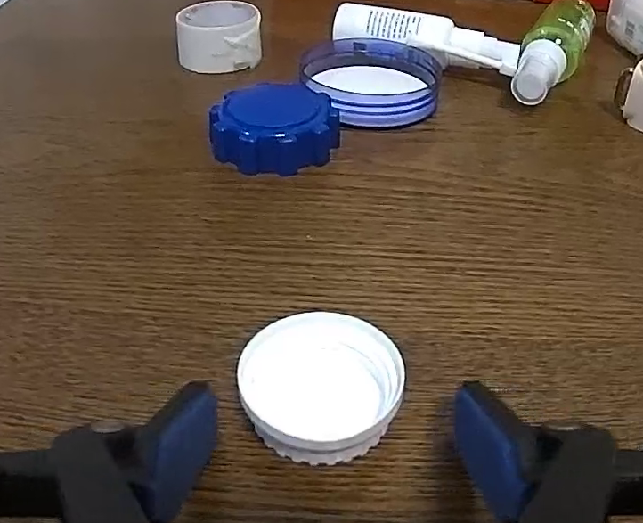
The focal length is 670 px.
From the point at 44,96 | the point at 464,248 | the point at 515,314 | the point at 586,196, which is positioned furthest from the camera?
the point at 44,96

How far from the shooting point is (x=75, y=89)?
12.59 inches

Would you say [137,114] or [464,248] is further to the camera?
[137,114]

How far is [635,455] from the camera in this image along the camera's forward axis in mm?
98

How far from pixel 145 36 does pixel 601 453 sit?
0.36 metres

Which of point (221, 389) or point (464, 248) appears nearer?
point (221, 389)

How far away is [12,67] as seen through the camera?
34.6cm

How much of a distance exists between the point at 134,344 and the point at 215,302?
0.03 metres

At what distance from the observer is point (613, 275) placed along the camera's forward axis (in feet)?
0.71

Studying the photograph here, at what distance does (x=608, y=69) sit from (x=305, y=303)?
0.26 m

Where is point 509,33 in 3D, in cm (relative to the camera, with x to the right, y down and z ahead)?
(11.9, -14.4, 39.1)

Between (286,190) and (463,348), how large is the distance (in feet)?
0.32

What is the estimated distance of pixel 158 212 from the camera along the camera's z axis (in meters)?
0.24

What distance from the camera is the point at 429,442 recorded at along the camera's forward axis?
0.17m

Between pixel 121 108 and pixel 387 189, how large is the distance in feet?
0.46

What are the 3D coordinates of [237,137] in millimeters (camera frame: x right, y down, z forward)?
(-33, -48, 253)

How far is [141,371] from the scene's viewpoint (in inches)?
7.18

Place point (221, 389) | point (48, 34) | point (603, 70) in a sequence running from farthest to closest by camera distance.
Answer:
point (48, 34) > point (603, 70) > point (221, 389)

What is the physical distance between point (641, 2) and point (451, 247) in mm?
251

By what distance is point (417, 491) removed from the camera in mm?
155

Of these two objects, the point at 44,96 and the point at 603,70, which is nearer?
the point at 44,96

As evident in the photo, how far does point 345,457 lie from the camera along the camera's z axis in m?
0.16

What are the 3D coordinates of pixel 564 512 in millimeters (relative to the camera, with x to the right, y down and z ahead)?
(30, 32, 76)
